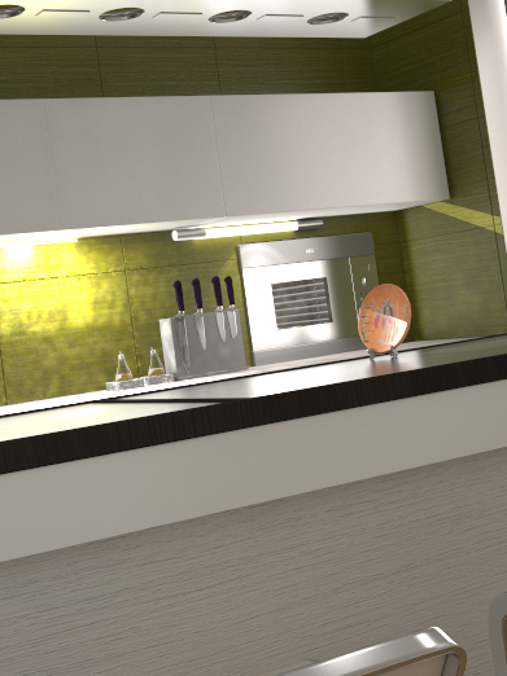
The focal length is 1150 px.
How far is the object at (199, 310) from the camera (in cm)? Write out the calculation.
Edges: (195, 278), (203, 349)
Real size ~ 25.5 cm
Size in pixels = sqrt((203 - 195)**2 + (349 - 278)**2) = 71 px
Distance from the camera = focal length * real size / size in pixels = 1150 * 25.5 / 71 = 413.0 cm
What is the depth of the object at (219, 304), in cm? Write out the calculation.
Edges: (217, 275), (223, 341)
Real size ~ 24.0 cm
Size in pixels = sqrt((223 - 217)**2 + (341 - 275)**2) = 66 px
Distance from the camera = focal length * real size / size in pixels = 1150 * 24.0 / 66 = 418.2 cm
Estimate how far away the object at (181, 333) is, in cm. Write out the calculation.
Edges: (175, 280), (185, 374)
Real size ~ 33.3 cm
Size in pixels = sqrt((185 - 175)**2 + (374 - 280)**2) = 95 px
Distance from the camera = focal length * real size / size in pixels = 1150 * 33.3 / 95 = 403.1 cm
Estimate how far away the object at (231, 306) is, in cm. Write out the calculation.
Edges: (227, 276), (236, 337)
Real size ~ 22.6 cm
Size in pixels = sqrt((236 - 227)**2 + (337 - 276)**2) = 62 px
Distance from the camera = focal length * real size / size in pixels = 1150 * 22.6 / 62 = 419.2 cm
